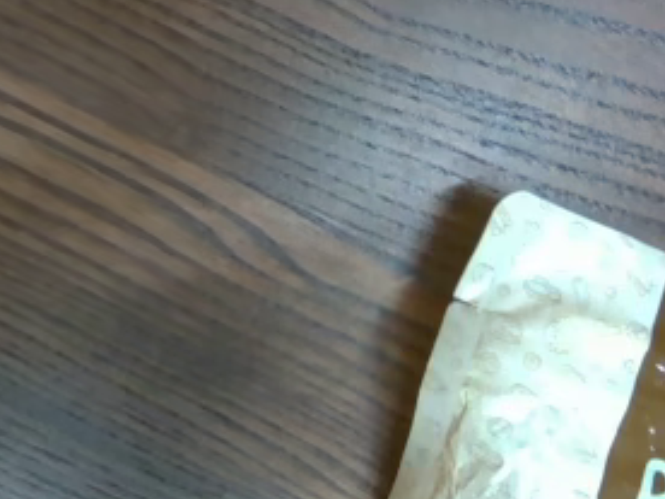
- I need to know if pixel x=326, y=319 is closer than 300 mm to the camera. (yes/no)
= yes
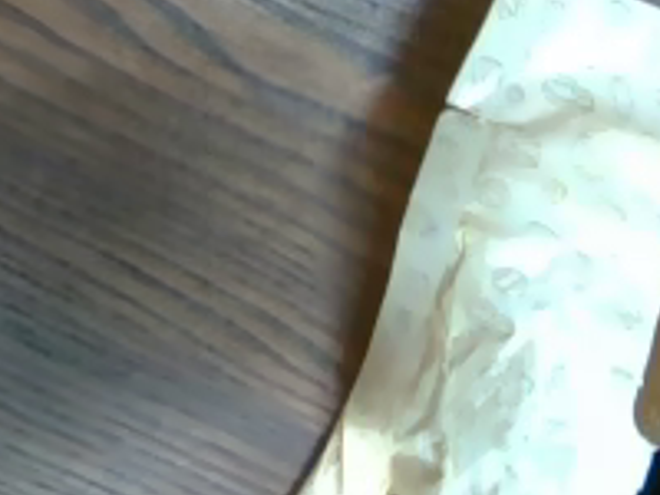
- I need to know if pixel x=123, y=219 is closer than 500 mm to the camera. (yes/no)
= yes
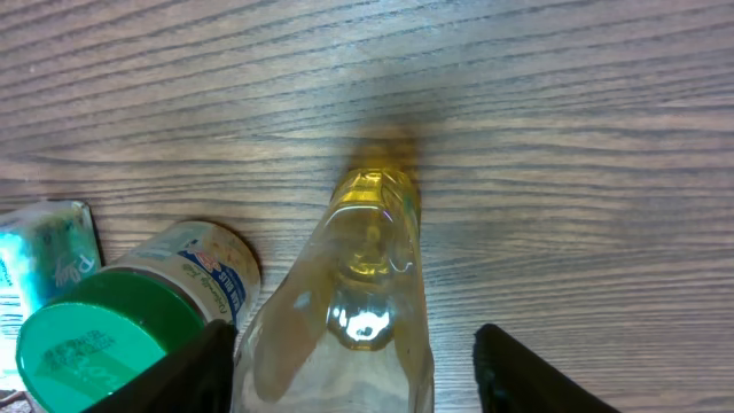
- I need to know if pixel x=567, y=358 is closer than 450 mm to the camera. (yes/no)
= yes
